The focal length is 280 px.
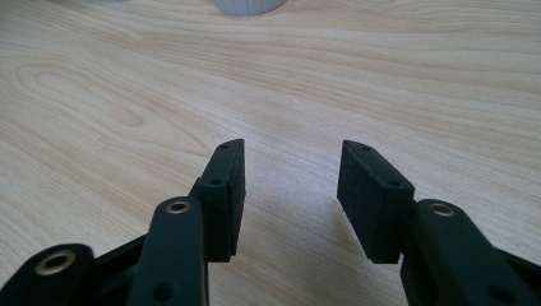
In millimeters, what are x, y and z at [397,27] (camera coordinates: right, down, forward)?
(79, -78, 171)

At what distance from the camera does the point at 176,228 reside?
0.061m

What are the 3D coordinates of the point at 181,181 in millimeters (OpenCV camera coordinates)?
(-42, 14, 131)

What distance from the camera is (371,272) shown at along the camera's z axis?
0.101 meters

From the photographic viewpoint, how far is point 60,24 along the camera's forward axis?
0.221 meters

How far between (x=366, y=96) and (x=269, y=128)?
0.054 m

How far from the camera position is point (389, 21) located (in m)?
0.174

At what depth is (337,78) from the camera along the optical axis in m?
0.154

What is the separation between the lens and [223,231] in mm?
75

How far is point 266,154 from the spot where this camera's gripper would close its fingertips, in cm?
2.4

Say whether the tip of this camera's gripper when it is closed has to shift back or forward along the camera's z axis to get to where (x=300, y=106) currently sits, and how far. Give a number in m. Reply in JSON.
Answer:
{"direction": "forward", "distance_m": 0.034}

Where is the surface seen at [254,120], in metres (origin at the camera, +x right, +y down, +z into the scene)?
(-0.008, -0.017, 0.145)

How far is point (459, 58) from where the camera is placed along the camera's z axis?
15.1 centimetres

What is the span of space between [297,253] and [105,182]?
9.9 cm

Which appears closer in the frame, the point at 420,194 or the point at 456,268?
the point at 456,268

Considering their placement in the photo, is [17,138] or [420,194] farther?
[17,138]

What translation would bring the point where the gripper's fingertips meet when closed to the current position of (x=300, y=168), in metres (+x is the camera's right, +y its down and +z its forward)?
(0.005, 0.001, 0.015)

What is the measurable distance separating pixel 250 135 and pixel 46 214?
4.09 inches

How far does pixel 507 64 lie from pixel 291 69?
11.3 centimetres

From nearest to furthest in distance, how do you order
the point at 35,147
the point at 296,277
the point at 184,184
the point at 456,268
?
1. the point at 456,268
2. the point at 296,277
3. the point at 184,184
4. the point at 35,147

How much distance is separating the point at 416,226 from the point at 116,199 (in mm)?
125

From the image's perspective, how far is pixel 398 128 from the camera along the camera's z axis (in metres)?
0.132

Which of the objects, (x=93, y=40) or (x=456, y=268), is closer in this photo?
(x=456, y=268)

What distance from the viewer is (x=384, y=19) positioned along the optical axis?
0.578 ft

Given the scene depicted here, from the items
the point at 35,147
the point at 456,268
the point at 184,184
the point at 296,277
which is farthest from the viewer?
the point at 35,147

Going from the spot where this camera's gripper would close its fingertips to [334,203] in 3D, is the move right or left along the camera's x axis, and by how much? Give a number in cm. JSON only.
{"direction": "right", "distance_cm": 1.8}
